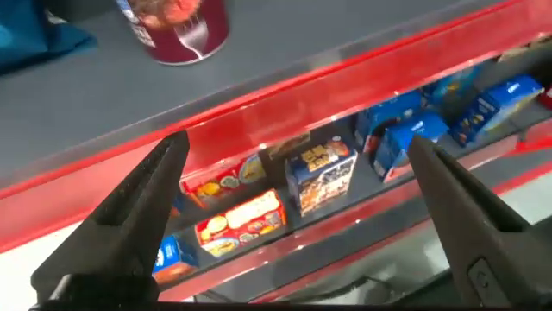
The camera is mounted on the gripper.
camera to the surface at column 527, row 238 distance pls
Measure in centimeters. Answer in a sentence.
The surface at column 527, row 238 sits about 7.4 cm away.

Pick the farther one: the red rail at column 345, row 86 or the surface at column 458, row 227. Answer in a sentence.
The red rail at column 345, row 86 is the farther one.

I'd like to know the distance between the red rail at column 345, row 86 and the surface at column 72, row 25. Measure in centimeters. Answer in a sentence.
I'd say 21.3 cm.

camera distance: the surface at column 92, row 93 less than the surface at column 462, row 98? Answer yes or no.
yes

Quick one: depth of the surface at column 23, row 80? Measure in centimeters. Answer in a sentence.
I'd say 19.4 cm.

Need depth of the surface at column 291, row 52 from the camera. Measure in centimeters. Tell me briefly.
About 18.7 cm from the camera.

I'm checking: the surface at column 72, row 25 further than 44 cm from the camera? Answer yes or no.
no

